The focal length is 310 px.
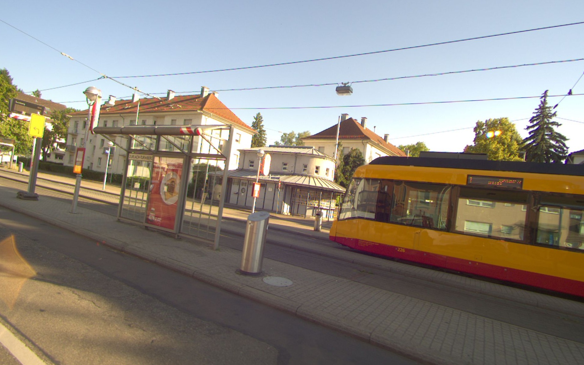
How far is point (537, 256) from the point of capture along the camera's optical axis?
7690mm

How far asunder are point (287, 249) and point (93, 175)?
42826mm

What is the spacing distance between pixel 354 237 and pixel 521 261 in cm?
441

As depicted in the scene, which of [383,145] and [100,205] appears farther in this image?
[383,145]

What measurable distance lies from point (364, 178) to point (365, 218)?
4.21ft

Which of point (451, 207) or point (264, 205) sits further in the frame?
point (264, 205)

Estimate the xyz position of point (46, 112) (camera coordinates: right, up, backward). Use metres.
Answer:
(-61.46, 16.93, -78.77)

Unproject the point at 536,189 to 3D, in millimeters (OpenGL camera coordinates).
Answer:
(6135, -168, -7926)

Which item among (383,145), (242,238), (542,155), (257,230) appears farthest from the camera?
(383,145)

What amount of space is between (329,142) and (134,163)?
37.5m

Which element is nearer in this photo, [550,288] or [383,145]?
[550,288]

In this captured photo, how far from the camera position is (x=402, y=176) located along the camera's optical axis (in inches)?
379

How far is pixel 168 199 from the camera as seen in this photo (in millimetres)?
7925

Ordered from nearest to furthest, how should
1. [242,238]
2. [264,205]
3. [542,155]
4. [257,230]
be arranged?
1. [257,230]
2. [242,238]
3. [264,205]
4. [542,155]

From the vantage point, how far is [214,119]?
40.9 metres

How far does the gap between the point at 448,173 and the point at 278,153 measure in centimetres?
2170

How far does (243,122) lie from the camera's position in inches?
1858

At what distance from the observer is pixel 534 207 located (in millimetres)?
7852

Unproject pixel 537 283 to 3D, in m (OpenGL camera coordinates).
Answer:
(5.99, -2.38, -7.64)

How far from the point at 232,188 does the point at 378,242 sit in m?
21.8

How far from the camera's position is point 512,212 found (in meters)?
8.07

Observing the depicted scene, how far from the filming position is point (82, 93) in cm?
938

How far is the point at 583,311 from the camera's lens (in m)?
6.15
